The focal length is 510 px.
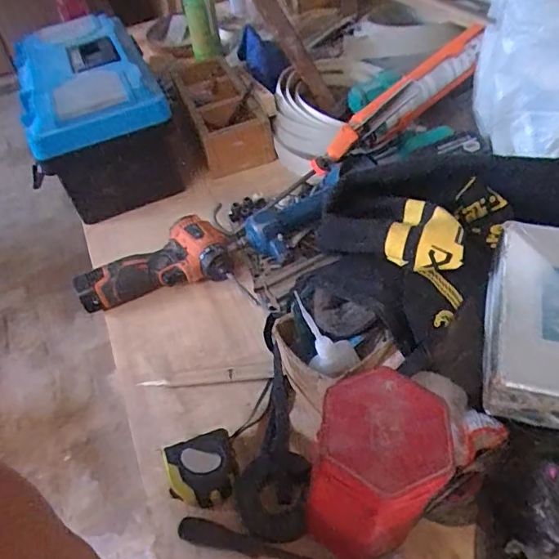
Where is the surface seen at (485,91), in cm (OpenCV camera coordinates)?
(30.3, -27.6, 74.6)

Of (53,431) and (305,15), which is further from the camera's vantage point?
(53,431)

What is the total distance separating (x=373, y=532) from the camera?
0.358 m

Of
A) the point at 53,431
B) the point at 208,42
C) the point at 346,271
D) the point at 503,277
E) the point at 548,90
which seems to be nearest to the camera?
the point at 503,277

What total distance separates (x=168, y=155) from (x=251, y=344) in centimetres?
36.9

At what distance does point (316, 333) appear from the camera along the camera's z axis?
458 millimetres

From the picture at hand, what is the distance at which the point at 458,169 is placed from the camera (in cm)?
51.2

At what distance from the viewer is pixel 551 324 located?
401 millimetres

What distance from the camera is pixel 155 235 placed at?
86.2 cm

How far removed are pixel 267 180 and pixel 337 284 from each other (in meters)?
0.474

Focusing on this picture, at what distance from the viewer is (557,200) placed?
53.9 centimetres

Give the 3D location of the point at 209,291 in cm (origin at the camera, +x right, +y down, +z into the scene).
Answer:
(-9.6, 1.6, 69.8)

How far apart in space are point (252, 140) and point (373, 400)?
0.619m

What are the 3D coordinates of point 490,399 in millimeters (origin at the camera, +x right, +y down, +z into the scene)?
(167, 95, 400)

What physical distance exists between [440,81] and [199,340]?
523mm

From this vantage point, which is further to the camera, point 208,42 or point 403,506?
point 208,42

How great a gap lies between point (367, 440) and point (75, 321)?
2.035m

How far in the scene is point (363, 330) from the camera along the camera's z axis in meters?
0.486

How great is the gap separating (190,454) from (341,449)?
225 millimetres

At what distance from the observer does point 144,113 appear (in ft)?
2.386

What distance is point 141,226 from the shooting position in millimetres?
852

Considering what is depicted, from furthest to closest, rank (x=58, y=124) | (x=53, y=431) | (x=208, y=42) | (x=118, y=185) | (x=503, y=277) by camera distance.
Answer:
(x=53, y=431) → (x=208, y=42) → (x=118, y=185) → (x=58, y=124) → (x=503, y=277)

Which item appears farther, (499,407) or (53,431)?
(53,431)
